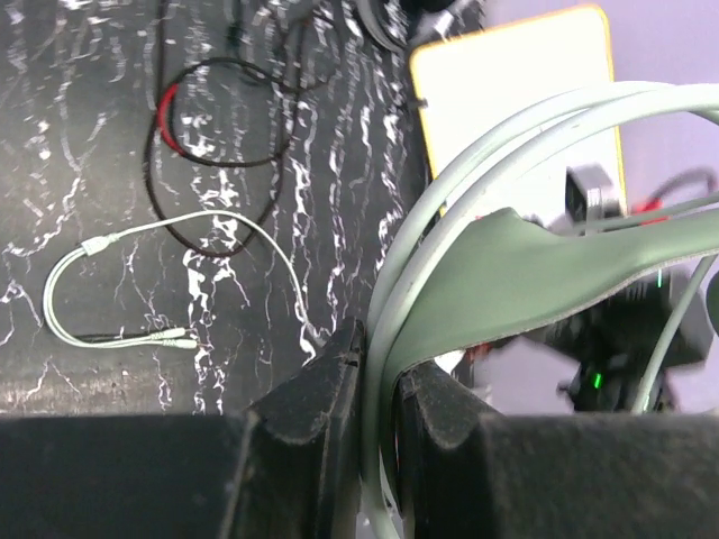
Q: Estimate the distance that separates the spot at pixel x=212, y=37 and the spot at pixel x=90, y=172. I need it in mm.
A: 192 millimeters
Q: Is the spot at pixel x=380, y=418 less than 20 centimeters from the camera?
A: Yes
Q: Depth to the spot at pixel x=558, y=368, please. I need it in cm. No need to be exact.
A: 82 centimeters
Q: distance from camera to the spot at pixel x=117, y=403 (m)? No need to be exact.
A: 0.45 meters
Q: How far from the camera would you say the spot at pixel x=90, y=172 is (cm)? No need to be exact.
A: 43 centimeters
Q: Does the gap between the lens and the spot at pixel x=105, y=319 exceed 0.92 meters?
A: No
